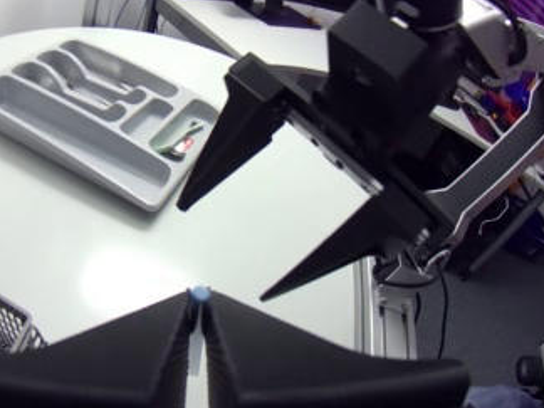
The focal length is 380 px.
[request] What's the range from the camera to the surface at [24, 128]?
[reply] 42.6 centimeters
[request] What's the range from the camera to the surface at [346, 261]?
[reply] 18.6 centimeters
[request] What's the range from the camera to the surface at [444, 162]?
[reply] 191.8 centimeters
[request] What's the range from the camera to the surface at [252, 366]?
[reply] 5.0 centimeters
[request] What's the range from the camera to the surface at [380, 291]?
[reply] 49.7 centimeters
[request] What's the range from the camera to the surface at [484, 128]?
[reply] 155.5 centimeters
